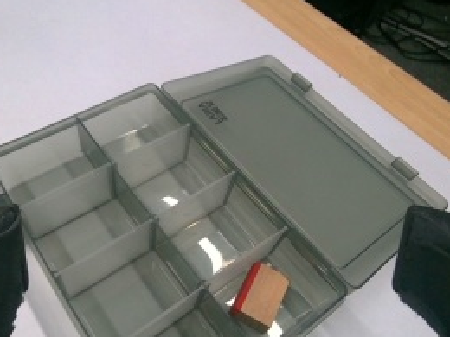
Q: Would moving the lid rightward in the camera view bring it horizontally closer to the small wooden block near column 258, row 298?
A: no
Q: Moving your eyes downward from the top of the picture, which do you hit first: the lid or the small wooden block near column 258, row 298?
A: the lid
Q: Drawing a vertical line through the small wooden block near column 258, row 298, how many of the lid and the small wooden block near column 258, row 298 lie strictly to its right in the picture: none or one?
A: one
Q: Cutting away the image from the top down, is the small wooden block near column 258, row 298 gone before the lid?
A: no
